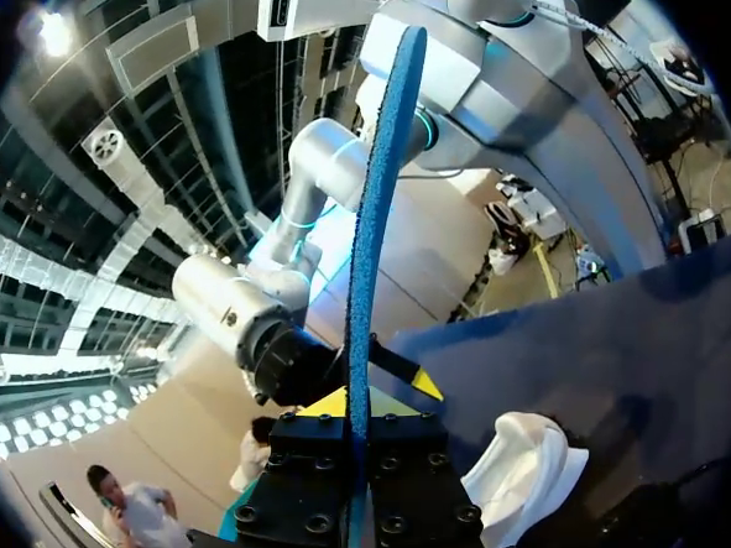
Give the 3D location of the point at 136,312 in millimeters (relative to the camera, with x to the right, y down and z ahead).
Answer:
(-5082, 766, 4112)

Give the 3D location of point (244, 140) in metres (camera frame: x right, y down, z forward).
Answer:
(-2.401, -2.722, 4.363)

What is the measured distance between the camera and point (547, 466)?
0.432 ft

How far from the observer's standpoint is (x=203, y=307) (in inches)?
10.91

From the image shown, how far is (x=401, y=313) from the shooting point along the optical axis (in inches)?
92.66

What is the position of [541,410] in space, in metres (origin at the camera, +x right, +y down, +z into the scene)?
(0.240, 0.179, 0.259)

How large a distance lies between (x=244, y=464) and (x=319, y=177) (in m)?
2.00

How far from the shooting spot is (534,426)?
162 millimetres

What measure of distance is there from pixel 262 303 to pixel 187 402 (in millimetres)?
2729

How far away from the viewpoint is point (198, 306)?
281mm

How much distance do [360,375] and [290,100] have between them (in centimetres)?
573.4

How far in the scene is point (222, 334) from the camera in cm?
25.9

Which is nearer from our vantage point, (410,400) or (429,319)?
(410,400)

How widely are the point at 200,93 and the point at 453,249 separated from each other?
4.33m

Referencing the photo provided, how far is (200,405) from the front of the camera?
2.06m

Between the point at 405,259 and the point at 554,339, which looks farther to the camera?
the point at 405,259

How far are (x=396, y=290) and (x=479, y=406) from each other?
2.01 metres

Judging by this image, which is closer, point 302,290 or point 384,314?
point 302,290

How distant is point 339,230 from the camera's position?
1995mm

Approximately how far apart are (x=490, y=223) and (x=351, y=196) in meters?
2.95

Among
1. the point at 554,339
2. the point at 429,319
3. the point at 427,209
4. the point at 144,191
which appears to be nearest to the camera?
the point at 554,339

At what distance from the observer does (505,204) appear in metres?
2.54

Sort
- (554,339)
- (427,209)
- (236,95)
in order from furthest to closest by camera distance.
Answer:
(236,95) → (427,209) → (554,339)
